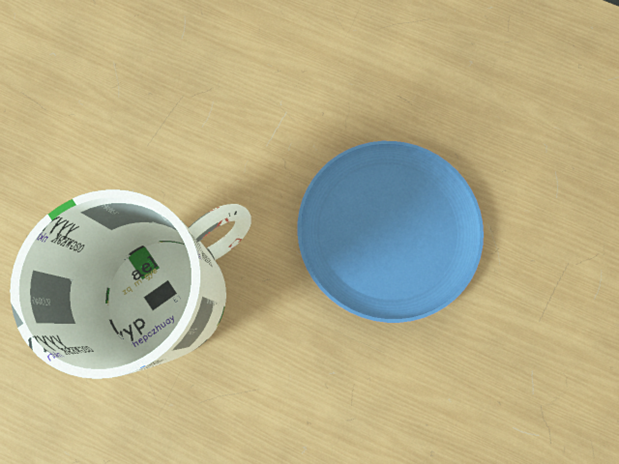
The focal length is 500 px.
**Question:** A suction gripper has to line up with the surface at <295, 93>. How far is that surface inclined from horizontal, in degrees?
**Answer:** 0

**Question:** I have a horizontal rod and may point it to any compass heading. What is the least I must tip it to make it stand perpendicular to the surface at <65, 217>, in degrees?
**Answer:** 2

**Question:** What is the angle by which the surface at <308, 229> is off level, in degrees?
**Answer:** 24

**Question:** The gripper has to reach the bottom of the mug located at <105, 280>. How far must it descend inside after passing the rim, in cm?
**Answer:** 10

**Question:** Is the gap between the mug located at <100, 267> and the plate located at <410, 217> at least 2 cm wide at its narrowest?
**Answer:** Yes.

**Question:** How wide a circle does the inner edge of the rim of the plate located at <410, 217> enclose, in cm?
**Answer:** 13

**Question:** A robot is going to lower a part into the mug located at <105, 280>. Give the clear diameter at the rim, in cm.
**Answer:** 9

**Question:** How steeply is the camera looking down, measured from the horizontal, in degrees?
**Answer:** 78

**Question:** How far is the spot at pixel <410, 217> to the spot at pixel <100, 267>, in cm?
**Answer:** 22

